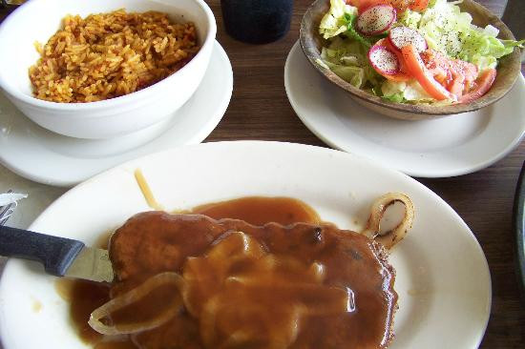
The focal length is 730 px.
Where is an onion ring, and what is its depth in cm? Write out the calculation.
Position in the image: (134, 298)
Edge pixels: (93, 328), (184, 283)
Size in pixels = √((184 − 93)² + (328 − 283)²) = 102 px
Actual size ≈ 5.7 cm
Depth = focal length × actual size ÷ size in pixels = 730 × 5.7 ÷ 102 = 40.8 cm
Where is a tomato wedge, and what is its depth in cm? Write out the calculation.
Position in the image: (424, 74)
Edge pixels: (402, 49), (454, 100)
Size in pixels = √((454 − 402)² + (100 − 49)²) = 73 px
Actual size ≈ 5.2 cm
Depth = focal length × actual size ÷ size in pixels = 730 × 5.2 ÷ 73 = 52.0 cm
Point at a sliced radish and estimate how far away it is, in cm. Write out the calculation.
Position in the image: (407, 38)
Edge pixels: (388, 33), (428, 46)
Size in pixels = √((428 − 388)² + (46 − 33)²) = 42 px
Actual size ≈ 3.0 cm
Depth = focal length × actual size ÷ size in pixels = 730 × 3.0 ÷ 42 = 52.1 cm
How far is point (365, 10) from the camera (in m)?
0.575
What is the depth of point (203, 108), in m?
0.515
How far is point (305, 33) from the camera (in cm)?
53.4
